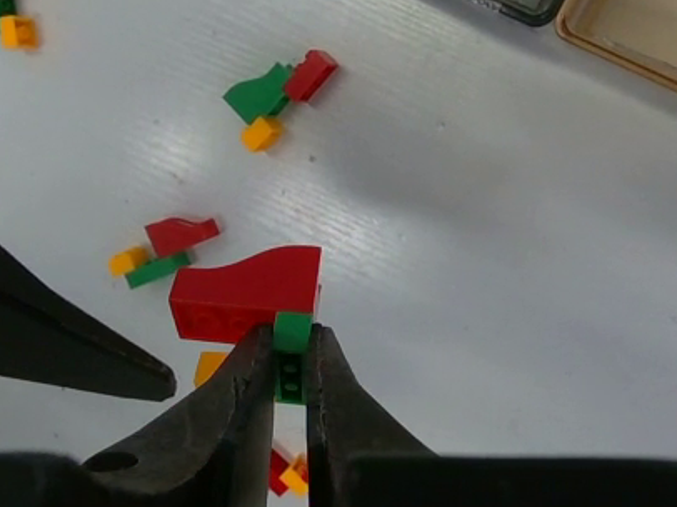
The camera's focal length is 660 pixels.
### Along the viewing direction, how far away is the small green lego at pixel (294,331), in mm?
135 millimetres from the camera.

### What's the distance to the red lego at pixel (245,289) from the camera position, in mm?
I'd estimate 143 millimetres.

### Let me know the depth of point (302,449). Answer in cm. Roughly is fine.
Roughly 8 centimetres.

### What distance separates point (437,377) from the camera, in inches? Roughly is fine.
It's roughly 13 inches from the lens.

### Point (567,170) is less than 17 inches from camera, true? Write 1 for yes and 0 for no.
1

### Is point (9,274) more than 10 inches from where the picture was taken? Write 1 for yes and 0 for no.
0

